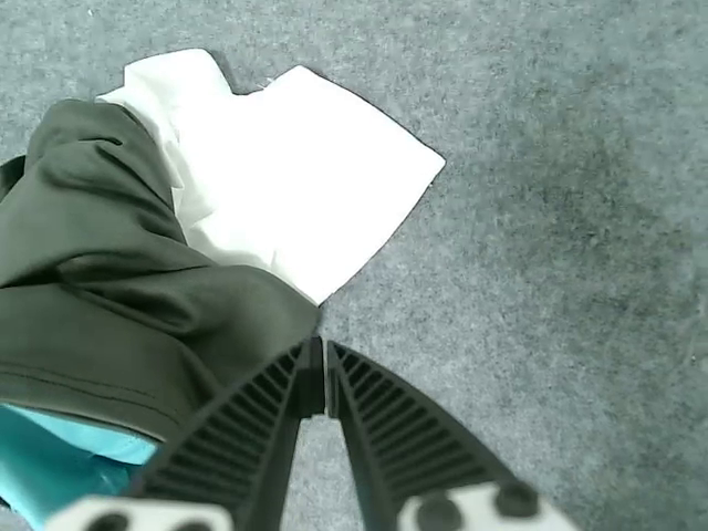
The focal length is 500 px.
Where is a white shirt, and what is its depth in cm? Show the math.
Position in the image: (299, 188)
Endpoints: (130, 65), (380, 247)
Apparent size = √((380 - 130)² + (247 - 65)²) = 309 px
True size ≈ 17.1 cm
Depth = focal length × true size / apparent size = 500 × 17.1 / 309 = 27.7 cm
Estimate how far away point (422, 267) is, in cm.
27.2
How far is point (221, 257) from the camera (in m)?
0.280
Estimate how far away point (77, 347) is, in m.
0.195
